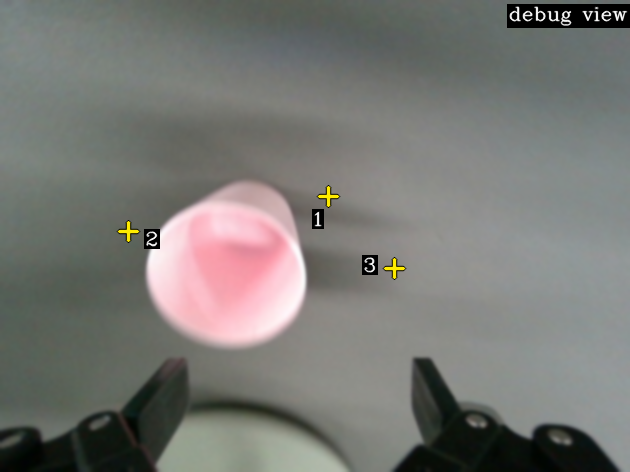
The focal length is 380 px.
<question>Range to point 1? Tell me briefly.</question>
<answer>Its depth is about 26.0 cm.</answer>
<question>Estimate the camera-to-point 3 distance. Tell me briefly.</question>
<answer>28.2 cm, roughly.</answer>
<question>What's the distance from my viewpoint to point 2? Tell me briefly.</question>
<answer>Around 26.5 cm.</answer>
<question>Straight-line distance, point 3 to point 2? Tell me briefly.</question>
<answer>Around 19.1 cm, point to point.</answer>
